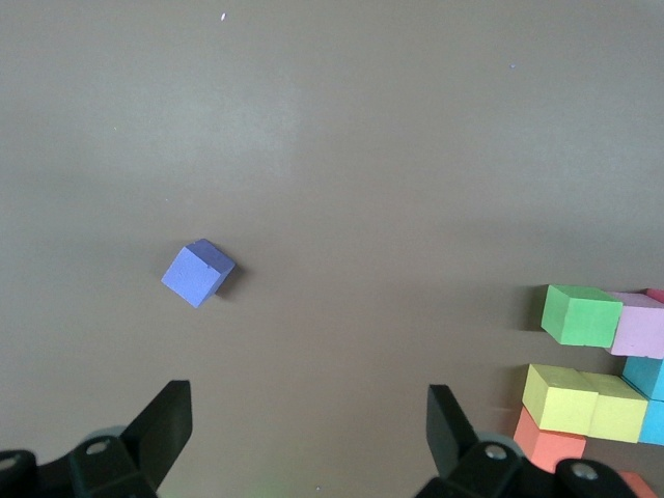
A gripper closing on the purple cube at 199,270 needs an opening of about 6.4 cm.
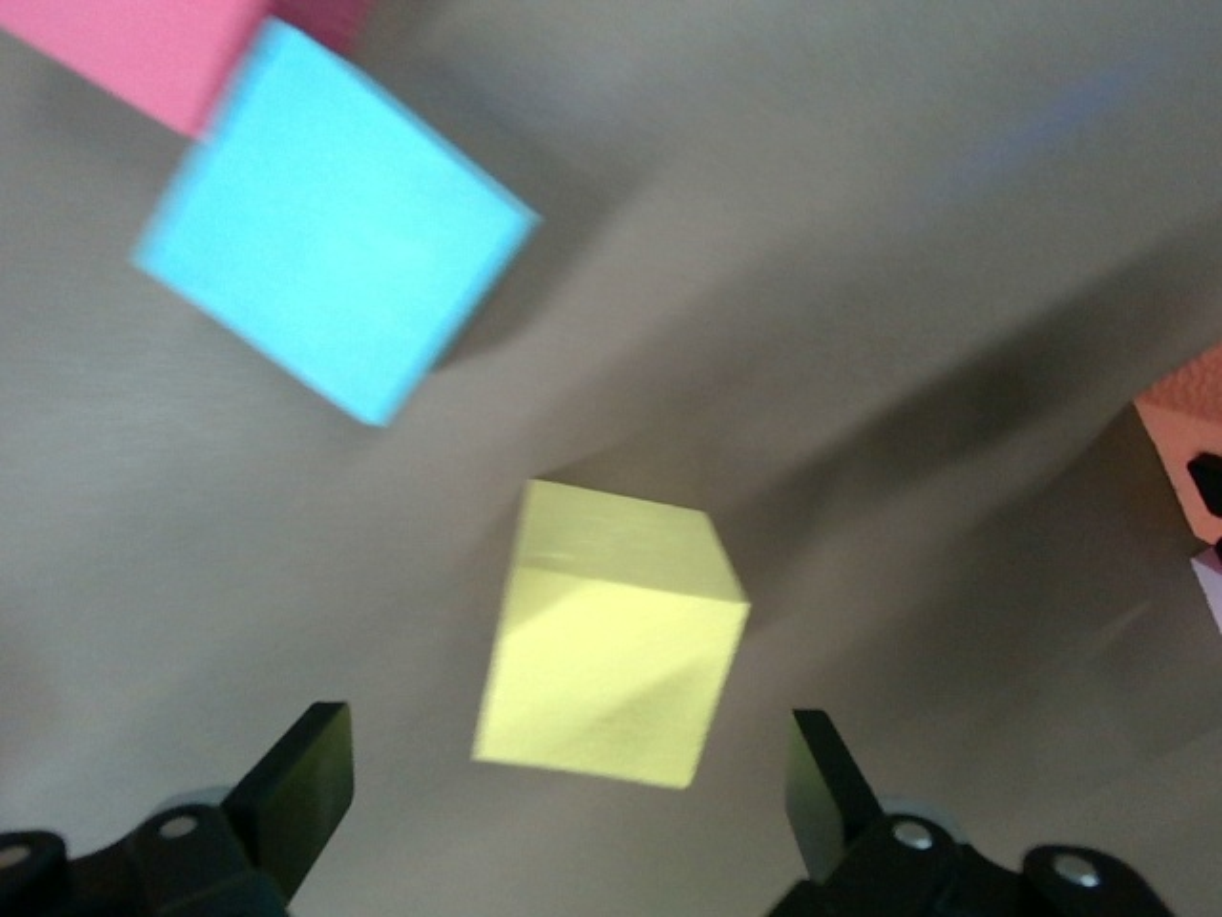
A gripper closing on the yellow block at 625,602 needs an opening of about 6.0 cm.
